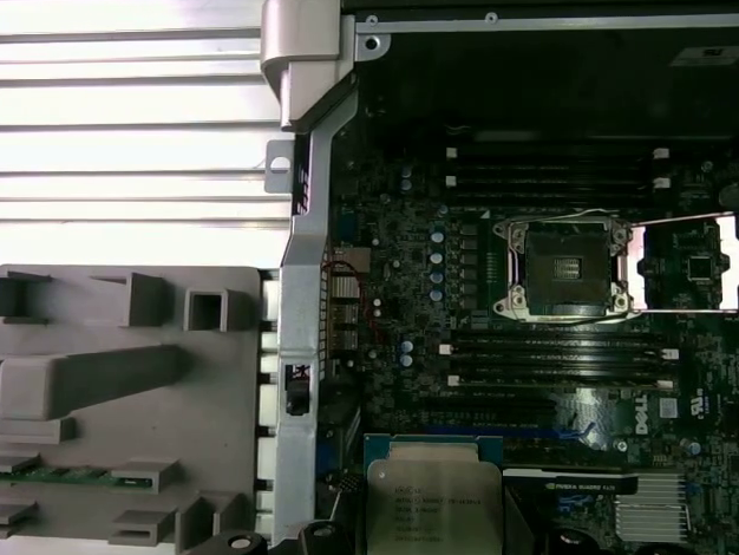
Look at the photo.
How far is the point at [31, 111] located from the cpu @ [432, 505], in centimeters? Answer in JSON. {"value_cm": 44.4}
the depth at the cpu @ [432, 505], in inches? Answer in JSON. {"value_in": 5.3}
